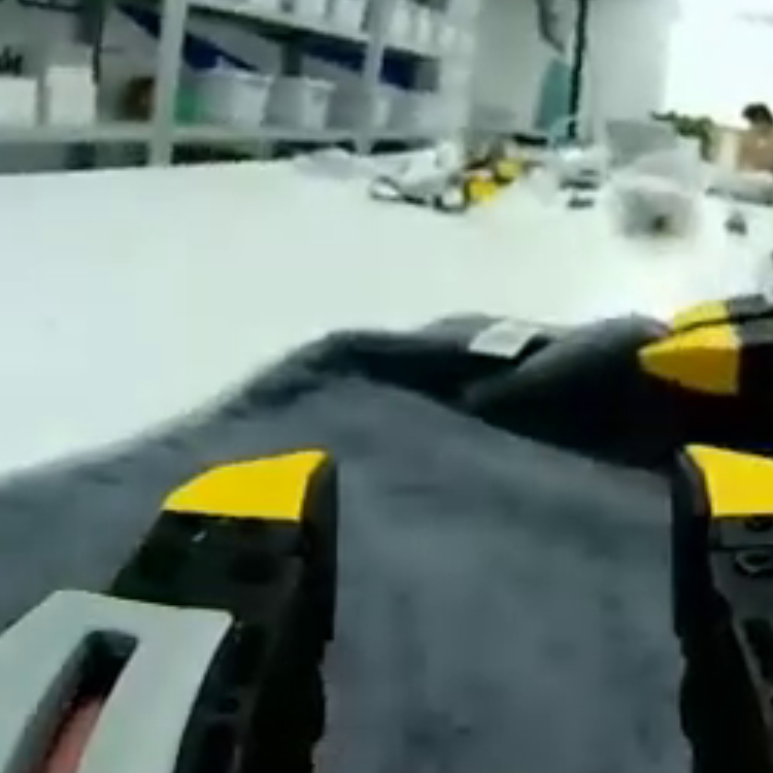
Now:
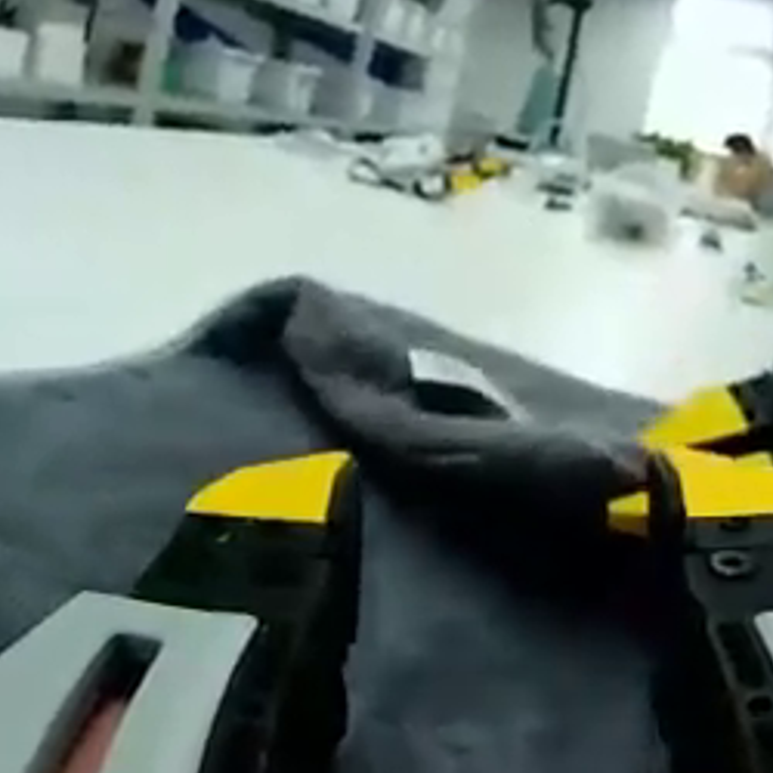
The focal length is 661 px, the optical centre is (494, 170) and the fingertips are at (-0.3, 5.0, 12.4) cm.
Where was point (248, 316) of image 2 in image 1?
[290, 377]
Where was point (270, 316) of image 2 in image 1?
[311, 374]
